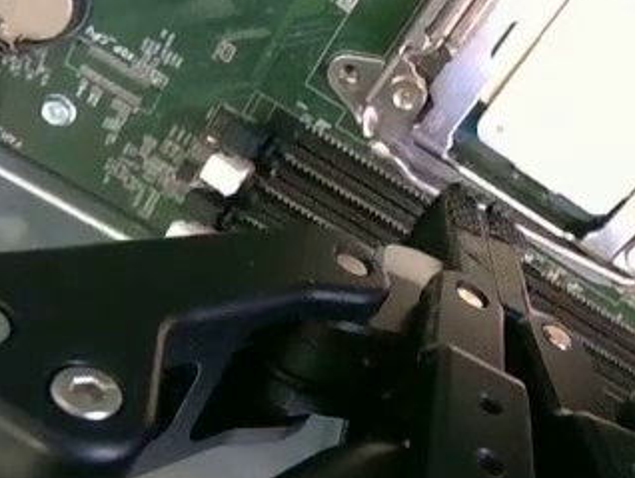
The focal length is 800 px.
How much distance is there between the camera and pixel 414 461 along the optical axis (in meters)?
0.081

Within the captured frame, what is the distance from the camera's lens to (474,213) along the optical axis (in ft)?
0.499

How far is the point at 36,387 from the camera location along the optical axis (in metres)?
0.071

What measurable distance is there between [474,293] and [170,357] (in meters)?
0.052

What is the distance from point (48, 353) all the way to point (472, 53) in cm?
11.8

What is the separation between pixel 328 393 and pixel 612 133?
9.6cm

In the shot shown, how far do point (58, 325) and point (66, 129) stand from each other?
0.422 ft

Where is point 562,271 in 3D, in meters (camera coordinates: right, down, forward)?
(0.062, 0.008, 0.196)

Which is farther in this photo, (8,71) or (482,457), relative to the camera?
(8,71)

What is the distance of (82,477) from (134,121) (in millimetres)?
137

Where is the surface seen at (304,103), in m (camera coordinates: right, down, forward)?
(-0.003, -0.031, 0.185)

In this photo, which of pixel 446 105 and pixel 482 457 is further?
pixel 446 105

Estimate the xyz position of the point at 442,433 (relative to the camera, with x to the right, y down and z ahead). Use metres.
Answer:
(0.013, 0.020, 0.081)

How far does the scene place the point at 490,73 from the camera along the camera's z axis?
0.167m

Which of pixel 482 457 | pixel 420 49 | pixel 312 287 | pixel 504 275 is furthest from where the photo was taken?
pixel 420 49

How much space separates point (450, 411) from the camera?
8.5cm

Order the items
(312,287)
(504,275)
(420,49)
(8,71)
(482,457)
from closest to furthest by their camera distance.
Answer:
(482,457) → (312,287) → (504,275) → (420,49) → (8,71)

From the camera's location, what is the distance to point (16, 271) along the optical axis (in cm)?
8.3

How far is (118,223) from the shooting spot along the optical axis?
20.5 cm

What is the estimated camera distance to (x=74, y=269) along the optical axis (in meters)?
0.087

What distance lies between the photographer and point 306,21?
0.176 m

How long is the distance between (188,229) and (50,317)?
0.107m

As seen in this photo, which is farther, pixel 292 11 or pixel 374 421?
pixel 292 11
